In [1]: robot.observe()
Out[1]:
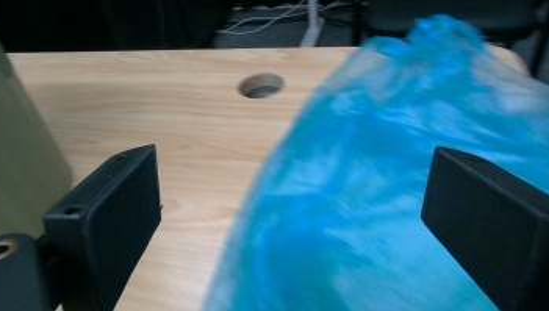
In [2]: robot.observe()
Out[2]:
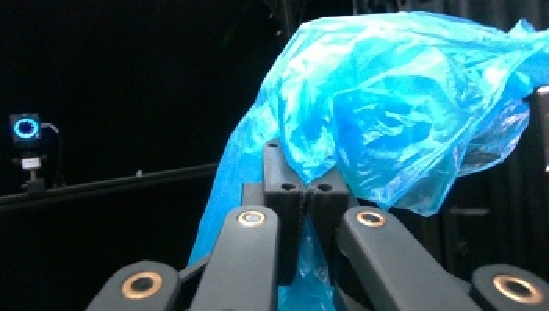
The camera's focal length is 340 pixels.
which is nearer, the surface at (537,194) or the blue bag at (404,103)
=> The blue bag at (404,103)
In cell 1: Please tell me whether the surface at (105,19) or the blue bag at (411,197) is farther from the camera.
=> The surface at (105,19)
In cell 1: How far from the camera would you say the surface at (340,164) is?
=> Roughly 25.2 cm
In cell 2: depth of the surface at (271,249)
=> Roughly 6.3 cm
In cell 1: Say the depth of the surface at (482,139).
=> Roughly 26.1 cm
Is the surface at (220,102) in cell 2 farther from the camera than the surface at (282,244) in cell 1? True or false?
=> True
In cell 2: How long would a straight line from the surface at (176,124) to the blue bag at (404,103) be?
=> Roughly 116.3 cm
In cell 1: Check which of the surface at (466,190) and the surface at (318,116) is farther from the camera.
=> The surface at (318,116)
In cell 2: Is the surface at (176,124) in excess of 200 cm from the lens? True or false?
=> False
